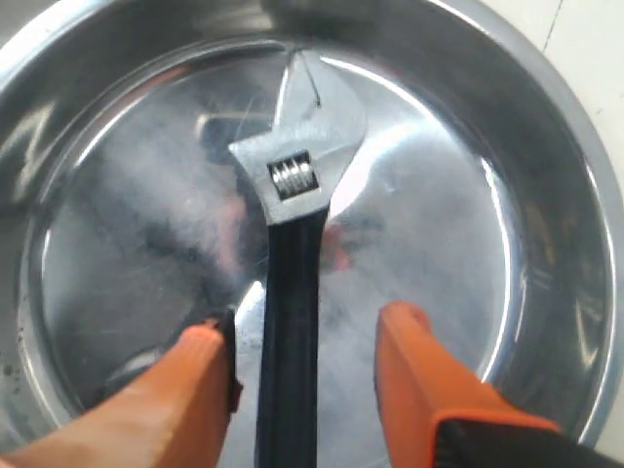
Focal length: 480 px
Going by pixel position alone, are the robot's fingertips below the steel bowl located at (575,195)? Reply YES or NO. YES.
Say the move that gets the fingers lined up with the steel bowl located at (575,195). Right: 3.5 in; up: 0.8 in.
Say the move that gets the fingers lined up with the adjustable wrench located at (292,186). Left: 0.2 in; up: 0.8 in.
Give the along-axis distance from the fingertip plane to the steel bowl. ~2.0 in.
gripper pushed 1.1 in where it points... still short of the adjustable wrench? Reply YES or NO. YES.
